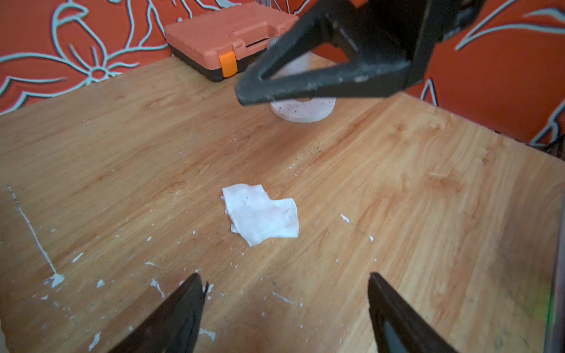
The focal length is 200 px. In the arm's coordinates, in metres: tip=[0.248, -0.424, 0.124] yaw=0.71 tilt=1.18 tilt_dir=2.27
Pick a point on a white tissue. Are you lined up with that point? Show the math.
White tissue: at (263, 218)
Going straight down, the gripper lands at: (284, 315)
Error right in the picture ≈ -0.023 m
Error up in the picture ≈ 0.086 m
Picture right, in the arm's axes = (cos(yaw), sin(yaw)) = (cos(0.71), sin(0.71)) = (0.758, 0.652)
Picture up, in the arm's axes = (-sin(yaw), cos(yaw)) = (-0.652, 0.758)
Move = error right × picture right + error up × picture up = -0.023 × (0.758, 0.652) + 0.086 × (-0.652, 0.758) = (-0.074, 0.050) m
Goal = tip + move = (0.248, -0.424) + (-0.074, 0.050) = (0.174, -0.374) m
Distance to move = √((-0.074)² + 0.050²) = 0.089 m
Lined up (within 0.02 m)? 0.089 ≥ 0.02, so no
